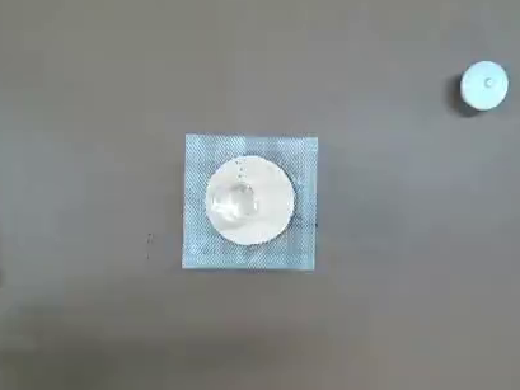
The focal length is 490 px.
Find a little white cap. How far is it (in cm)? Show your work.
Pixel: (483, 83)
Edge pixels: (484, 61), (484, 109)
Size in the image = 109 - 61 = 48 px
Physical size ≈ 5.2 cm
Depth = focal length · physical size / size in the image = 490 · 5.2 / 48 = 53.1 cm
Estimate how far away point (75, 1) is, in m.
0.57
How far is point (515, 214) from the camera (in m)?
0.59
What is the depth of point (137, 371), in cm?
61.2
